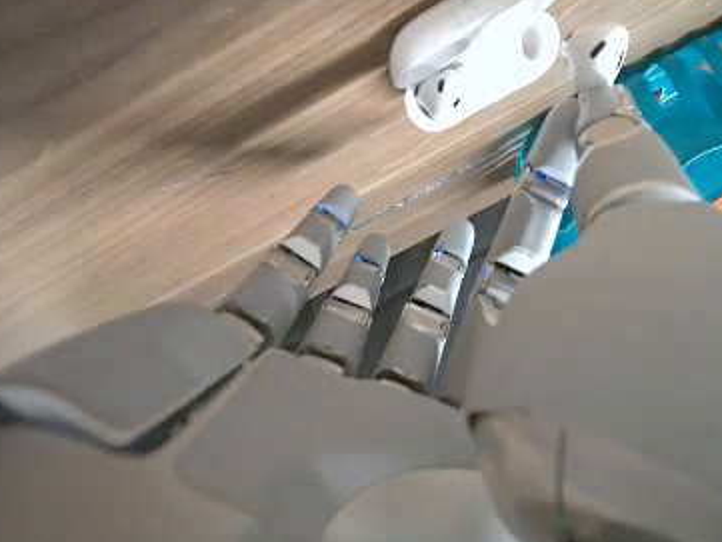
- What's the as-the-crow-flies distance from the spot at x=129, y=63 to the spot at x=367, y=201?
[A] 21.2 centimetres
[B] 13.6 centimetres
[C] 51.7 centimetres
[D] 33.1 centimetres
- [A] 21.2 centimetres
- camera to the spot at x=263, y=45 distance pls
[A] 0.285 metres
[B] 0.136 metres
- [B] 0.136 metres
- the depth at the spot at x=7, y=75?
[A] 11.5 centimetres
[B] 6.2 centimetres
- [A] 11.5 centimetres
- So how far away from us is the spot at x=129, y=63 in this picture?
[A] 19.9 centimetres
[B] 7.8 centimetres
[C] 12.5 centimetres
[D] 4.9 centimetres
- [C] 12.5 centimetres
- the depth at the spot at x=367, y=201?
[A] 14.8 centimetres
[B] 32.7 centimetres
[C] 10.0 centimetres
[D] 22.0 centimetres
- [B] 32.7 centimetres
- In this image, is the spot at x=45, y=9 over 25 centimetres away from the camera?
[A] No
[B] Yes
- [A] No
